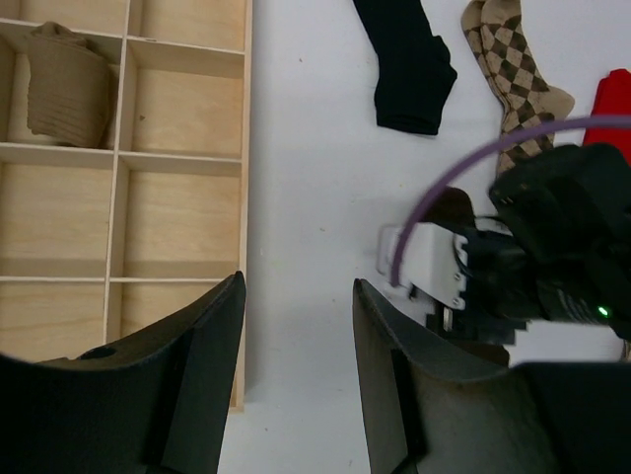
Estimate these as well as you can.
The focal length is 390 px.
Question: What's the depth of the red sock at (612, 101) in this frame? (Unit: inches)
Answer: 20.4 inches.

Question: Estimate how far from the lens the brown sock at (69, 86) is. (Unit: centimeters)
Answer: 32.1 centimeters.

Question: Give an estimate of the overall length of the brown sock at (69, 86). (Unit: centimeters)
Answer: 9.7 centimeters.

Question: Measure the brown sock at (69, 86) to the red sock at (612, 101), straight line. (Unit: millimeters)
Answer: 646 millimeters.

